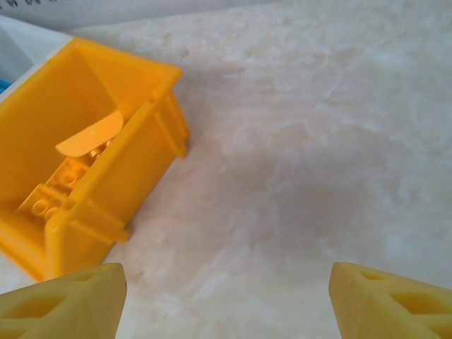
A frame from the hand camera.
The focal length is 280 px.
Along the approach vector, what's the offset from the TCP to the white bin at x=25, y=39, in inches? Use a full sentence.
The approach depth from the fingertips to the white bin at x=25, y=39 is about 9.2 in.
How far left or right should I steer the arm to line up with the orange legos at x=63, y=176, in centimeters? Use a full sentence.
I need to move sideways to line up with the orange legos at x=63, y=176, and the move is 14.2 cm to the left.
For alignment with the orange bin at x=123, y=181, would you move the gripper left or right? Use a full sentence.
Aligning the TCP with the orange bin at x=123, y=181 requires a shift to the left.
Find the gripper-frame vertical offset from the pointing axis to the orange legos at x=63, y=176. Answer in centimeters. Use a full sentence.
For the arm to point straight at the orange legos at x=63, y=176, its up/down shift in the gripper's frame is 3.6 cm down.
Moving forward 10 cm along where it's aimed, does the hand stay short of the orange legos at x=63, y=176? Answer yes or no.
yes
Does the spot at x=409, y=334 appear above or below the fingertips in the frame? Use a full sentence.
The spot at x=409, y=334 appears below the fingertips in the frame.
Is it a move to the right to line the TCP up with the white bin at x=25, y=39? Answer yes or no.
no
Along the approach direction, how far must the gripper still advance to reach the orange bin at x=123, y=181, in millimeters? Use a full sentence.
Moving straight along its axis, the tool tip reaches the level of the orange bin at x=123, y=181 after 109 mm.
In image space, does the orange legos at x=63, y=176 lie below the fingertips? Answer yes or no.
No.
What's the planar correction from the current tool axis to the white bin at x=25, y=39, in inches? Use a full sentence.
In the gripper frame, pointing the fingers straight at the white bin at x=25, y=39 calls for a shift of 7.8 in to the left and 2.9 in up.
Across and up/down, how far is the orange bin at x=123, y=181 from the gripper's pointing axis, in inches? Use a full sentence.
To center the orange bin at x=123, y=181 on the tool axis, the gripper moves 2.9 in to the left and 0.8 in down.
